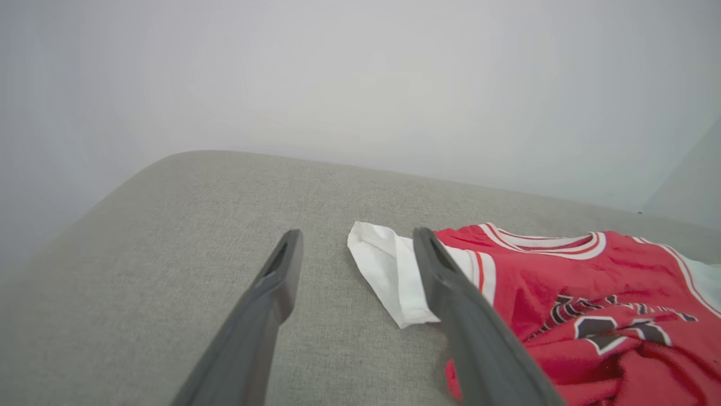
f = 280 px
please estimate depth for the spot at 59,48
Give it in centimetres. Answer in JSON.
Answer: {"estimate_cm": 44.8}
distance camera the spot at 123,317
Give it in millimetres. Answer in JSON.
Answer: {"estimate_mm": 198}
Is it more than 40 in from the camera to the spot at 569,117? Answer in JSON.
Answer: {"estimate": false}
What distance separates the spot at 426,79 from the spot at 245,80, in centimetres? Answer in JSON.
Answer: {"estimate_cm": 32.3}
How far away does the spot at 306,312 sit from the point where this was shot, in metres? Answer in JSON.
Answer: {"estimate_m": 0.216}
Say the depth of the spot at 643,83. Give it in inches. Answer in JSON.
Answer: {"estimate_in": 19.7}
